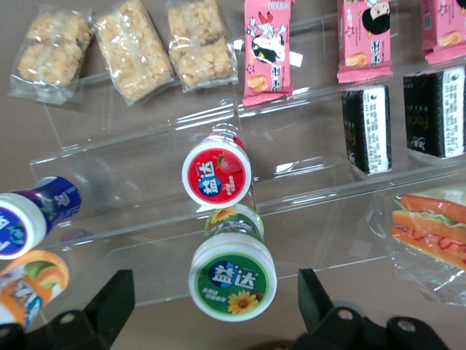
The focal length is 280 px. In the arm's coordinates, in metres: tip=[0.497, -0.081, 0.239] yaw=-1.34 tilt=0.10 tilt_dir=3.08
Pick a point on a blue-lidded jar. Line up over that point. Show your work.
Blue-lidded jar: at (31, 211)
Going straight down, the gripper lands at: (220, 258)
Offset right in the picture ~ -0.166 m
Offset up in the picture ~ 0.007 m
Picture right, in the arm's axes = (cos(yaw), sin(yaw)) = (cos(-1.34), sin(-1.34)) = (0.229, -0.973)
Picture up, in the arm's axes = (-sin(yaw), cos(yaw)) = (0.973, 0.229)
Move = offset right * picture right + offset up * picture up = -0.166 * (0.229, -0.973) + 0.007 * (0.973, 0.229) = (-0.031, 0.163) m
Target = tip + move = (0.497, -0.081) + (-0.031, 0.163) = (0.466, 0.082) m
Distance to move = sqrt((-0.031)**2 + 0.163**2) = 0.166 m
Lined up to begin with (within 0.02 m)? 0.166 >= 0.02, so no
